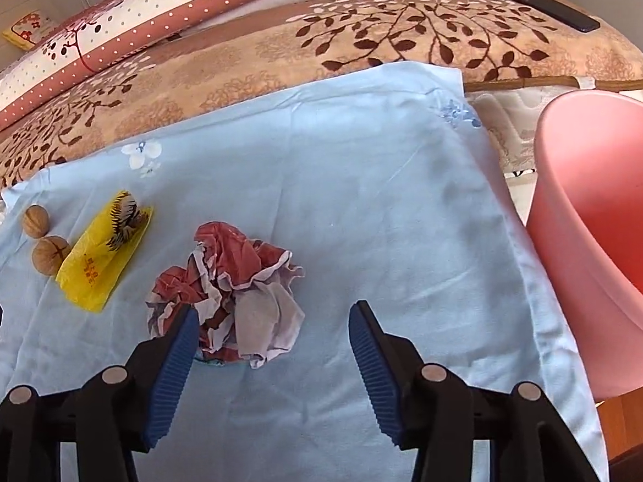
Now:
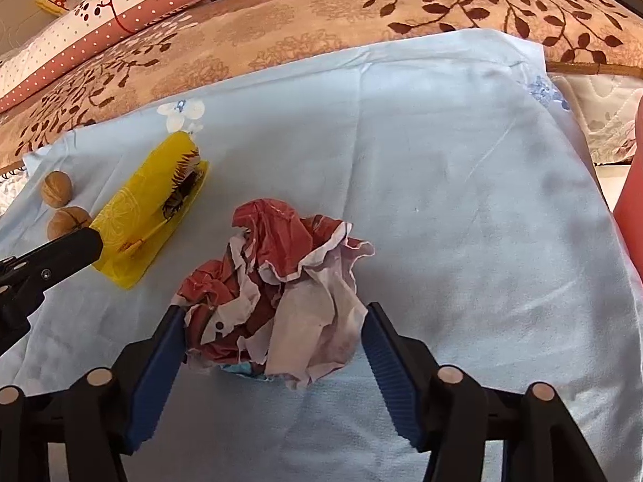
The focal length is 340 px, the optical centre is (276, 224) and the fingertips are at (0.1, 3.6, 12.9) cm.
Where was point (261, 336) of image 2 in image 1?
[222, 329]
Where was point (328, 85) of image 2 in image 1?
[264, 123]
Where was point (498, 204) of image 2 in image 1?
[401, 214]
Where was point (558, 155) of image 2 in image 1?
[458, 168]
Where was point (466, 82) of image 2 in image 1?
[383, 112]
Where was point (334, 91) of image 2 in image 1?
[269, 128]
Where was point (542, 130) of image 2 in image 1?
[446, 148]
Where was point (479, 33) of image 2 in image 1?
[399, 66]
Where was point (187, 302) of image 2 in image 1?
[162, 299]
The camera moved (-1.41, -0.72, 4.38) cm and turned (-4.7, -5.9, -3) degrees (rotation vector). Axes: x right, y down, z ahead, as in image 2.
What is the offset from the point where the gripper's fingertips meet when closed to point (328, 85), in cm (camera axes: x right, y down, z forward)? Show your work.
Match in image 1: (264, 123)
Lens distortion: too large to triangulate
Estimated depth ≈ 22.9 cm
Right of the camera ≈ 3.8 cm
Down from the camera ≈ -10.1 cm
Offset = (right, down, depth) - fingertips = (3.8, -10.1, 22.9) - (0.1, 3.6, 12.9) = (3.7, -13.7, 10.0) cm
Would closing now pinch that exact spot? no
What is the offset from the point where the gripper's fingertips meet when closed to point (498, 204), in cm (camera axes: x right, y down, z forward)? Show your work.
Match in image 1: (401, 214)
Lens distortion: too large to triangulate
Estimated depth ≈ 14.1 cm
Right of the camera ≈ 11.0 cm
Down from the camera ≈ -1.0 cm
Offset = (right, down, depth) - fingertips = (11.0, -1.0, 14.1) - (0.1, 3.6, 12.9) = (10.9, -4.6, 1.2) cm
Would closing now pinch that exact spot? no
